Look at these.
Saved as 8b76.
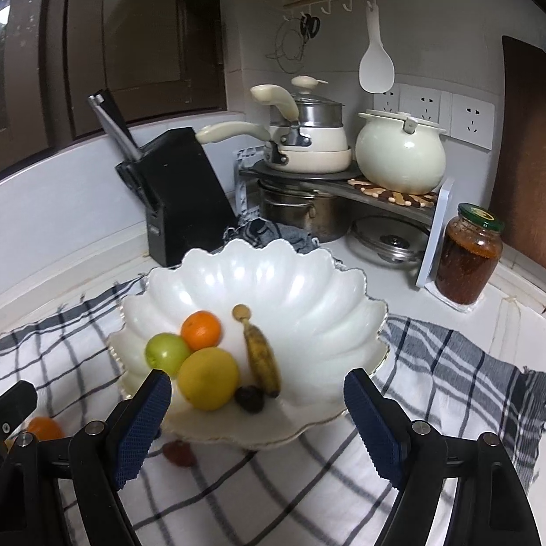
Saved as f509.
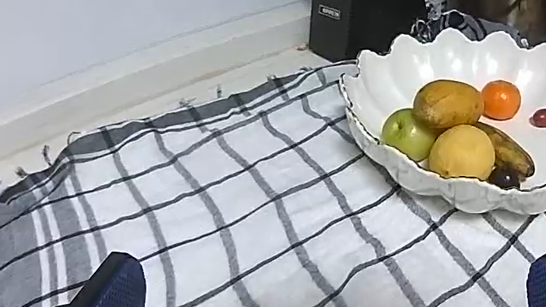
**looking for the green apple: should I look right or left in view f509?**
Right

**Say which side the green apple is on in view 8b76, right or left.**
Left

